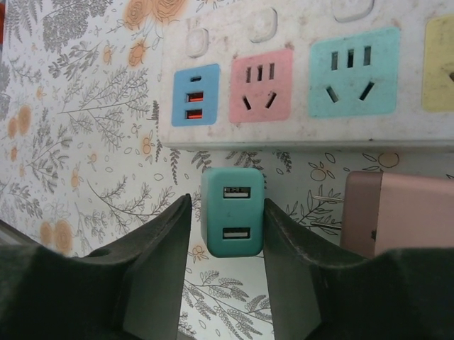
Hey, are your fingertips off to the right of the power strip near column 303, row 74? Write 1 for yes and 0 for no.
0
Imagine someone sliding the teal plug near column 232, row 190 over to the power strip near column 303, row 74. Right or left, in the image?
Right
To land on the teal plug near column 232, row 190, should the power strip near column 303, row 74 move up or down on screen?
Down
Would the fingertips stop short of the power strip near column 303, row 74 with the gripper advancing 7 centimeters? Write 1 for yes and 0 for no.
0
